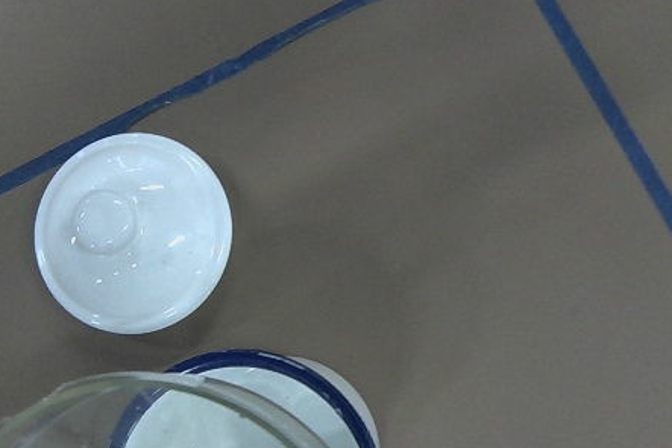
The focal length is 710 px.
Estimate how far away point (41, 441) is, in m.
0.226
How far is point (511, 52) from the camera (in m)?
0.375
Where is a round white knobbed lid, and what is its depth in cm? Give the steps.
Position in the image: (135, 214)
Edge pixels: (133, 134), (133, 333)
Size in the image = 333 - 134 = 199 px
Real size: about 10.4 cm
Distance = focal length * real size / size in the image = 710 * 10.4 / 199 = 37.1 cm
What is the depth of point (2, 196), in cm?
39.7
